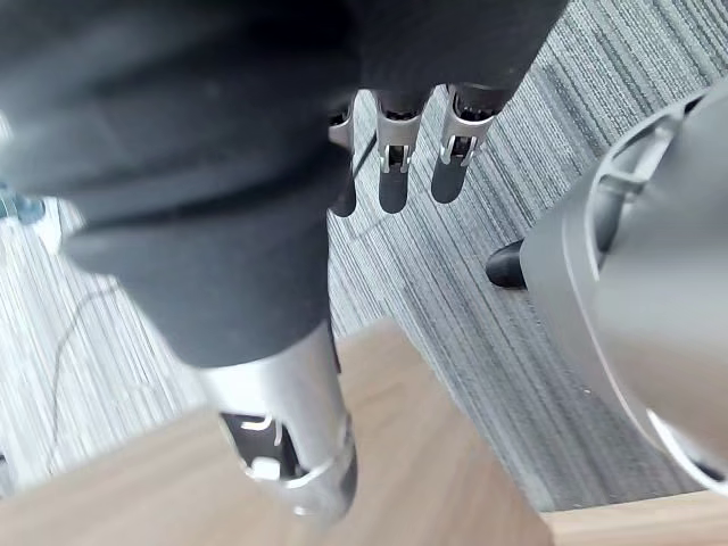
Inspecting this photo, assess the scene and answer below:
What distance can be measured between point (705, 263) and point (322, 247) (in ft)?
0.416

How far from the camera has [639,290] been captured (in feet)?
0.421

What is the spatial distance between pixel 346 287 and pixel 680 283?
2.157 ft

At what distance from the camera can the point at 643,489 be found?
20.35 inches

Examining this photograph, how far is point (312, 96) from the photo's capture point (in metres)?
0.051

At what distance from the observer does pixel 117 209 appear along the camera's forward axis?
1.88 inches

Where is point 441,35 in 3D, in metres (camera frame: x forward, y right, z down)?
(0.065, 0.017, -0.047)

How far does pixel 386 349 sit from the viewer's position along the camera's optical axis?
57.1 centimetres

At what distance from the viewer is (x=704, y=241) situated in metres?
0.110

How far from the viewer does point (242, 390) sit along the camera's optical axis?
0.061 meters

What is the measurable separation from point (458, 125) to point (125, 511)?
0.312 metres

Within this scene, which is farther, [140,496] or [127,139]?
[140,496]

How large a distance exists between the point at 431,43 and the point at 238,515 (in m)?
0.336

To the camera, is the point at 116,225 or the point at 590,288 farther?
the point at 590,288

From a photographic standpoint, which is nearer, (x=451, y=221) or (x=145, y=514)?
(x=145, y=514)

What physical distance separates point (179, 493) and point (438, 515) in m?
0.309

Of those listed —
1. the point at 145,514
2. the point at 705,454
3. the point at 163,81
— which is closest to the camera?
the point at 163,81

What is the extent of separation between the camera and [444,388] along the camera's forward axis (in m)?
0.617

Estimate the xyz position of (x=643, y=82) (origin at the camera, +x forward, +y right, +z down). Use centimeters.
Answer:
(46.9, 40.1, -28.3)

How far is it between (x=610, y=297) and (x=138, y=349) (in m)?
1.419

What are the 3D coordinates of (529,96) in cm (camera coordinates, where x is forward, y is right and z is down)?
(54.2, 27.8, -30.1)

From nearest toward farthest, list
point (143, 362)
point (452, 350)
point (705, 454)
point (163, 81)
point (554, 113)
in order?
point (163, 81)
point (705, 454)
point (554, 113)
point (452, 350)
point (143, 362)

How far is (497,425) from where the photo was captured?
623 millimetres
